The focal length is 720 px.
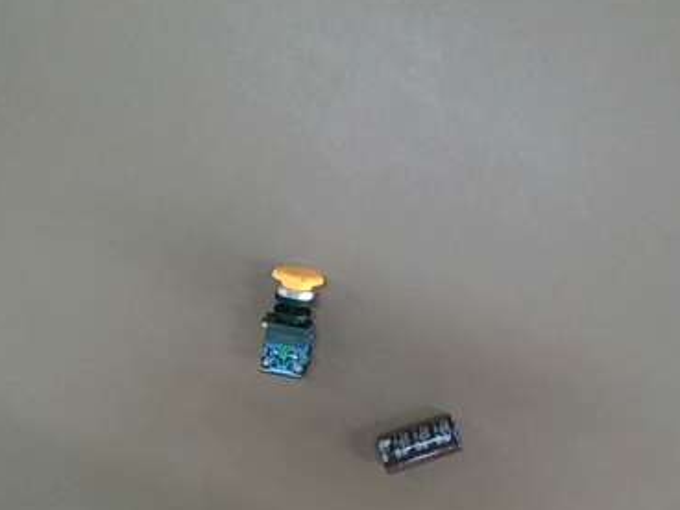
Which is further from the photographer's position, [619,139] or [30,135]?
[30,135]

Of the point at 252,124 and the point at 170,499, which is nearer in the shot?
the point at 252,124

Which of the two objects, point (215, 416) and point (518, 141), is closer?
point (518, 141)

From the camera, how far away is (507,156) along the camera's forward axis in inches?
21.11

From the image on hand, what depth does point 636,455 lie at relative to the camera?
1.812 feet

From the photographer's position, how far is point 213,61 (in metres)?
0.547

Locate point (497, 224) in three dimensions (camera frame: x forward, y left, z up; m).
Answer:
(0.542, -0.121, 0.023)

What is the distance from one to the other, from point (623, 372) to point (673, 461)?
0.086 meters

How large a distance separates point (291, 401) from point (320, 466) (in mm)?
59

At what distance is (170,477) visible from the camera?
586mm

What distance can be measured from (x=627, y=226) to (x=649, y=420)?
0.156 m

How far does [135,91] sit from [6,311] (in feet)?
0.671

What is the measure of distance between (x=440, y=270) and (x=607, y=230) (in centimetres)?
13.0

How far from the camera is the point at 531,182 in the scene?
21.13 inches

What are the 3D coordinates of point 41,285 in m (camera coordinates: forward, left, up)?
(0.578, 0.236, -0.025)

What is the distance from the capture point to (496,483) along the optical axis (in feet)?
1.851

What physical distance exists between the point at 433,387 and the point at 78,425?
290 millimetres

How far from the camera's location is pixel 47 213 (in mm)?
571

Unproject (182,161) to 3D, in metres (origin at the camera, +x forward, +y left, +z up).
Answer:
(0.557, 0.120, 0.071)

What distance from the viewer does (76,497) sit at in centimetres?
59.5

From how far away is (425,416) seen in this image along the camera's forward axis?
1.847ft
